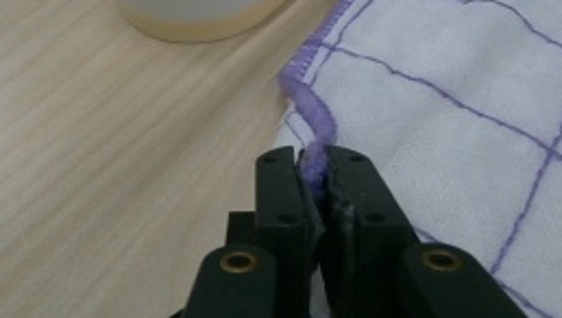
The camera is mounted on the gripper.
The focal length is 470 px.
1. Distance to point (312, 88) exceeds distance to point (484, 286) by how much in centimetres?
Point (312, 88) is 8.6 cm farther back.
2. What's the z-distance of point (162, 149) from the camera in centimetres?
14.4 cm, roughly.
3. Is point (1, 247) or point (486, 288) the nearer one?
Point (486, 288) sits closer.
4. Could you tell me how far apart point (432, 284) and point (312, 88) really are in centimetres?
The distance is about 9.5 cm.
5. Distance, point (1, 247) to point (484, 286) in centimetres?
Around 12.3 cm, point to point.
6. I'd like the distance from the camera to point (484, 279). Answer in centimetres.
Depth: 6.5 cm.
7. Please tell me the depth of point (432, 284) as seen from the camera. Answer in centimetres.
6.4 cm from the camera.
